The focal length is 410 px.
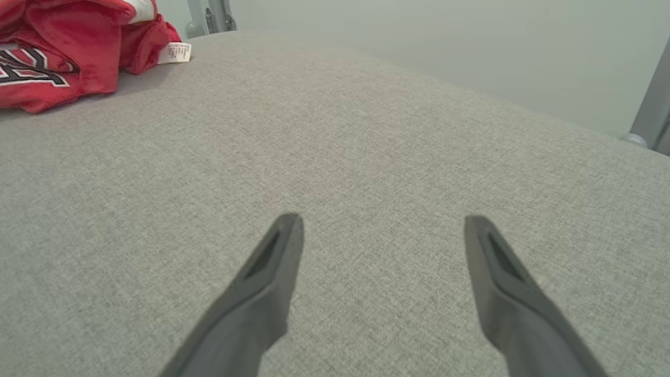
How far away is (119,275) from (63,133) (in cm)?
18.1

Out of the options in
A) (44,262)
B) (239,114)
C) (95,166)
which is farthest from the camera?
(239,114)

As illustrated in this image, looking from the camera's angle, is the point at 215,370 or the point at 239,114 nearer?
the point at 215,370

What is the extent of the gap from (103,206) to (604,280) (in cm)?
27.3

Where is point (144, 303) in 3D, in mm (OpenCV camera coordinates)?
(-87, 53, 193)

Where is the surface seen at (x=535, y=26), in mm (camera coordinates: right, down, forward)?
(284, -230, 557)

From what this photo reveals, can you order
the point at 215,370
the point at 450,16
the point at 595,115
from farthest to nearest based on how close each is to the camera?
the point at 450,16 > the point at 595,115 > the point at 215,370

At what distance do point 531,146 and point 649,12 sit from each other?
1.138 feet

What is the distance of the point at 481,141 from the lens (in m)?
0.282

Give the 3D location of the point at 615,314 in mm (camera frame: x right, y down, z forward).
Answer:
(120, 54, 163)

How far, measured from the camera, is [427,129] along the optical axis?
0.974 feet

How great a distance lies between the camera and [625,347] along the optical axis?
5.95 inches

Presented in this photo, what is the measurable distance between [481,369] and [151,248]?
0.557ft

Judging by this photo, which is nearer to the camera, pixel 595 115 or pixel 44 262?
pixel 44 262

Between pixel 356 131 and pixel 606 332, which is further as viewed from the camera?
pixel 356 131

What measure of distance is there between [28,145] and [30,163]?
3.1 centimetres

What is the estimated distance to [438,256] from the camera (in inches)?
7.72

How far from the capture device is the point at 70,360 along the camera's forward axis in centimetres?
17.6

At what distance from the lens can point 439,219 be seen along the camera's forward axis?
21.6 cm

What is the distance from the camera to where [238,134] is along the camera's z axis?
30.4cm

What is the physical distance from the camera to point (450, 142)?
0.924ft

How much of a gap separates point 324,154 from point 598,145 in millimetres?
200

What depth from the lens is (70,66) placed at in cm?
36.4
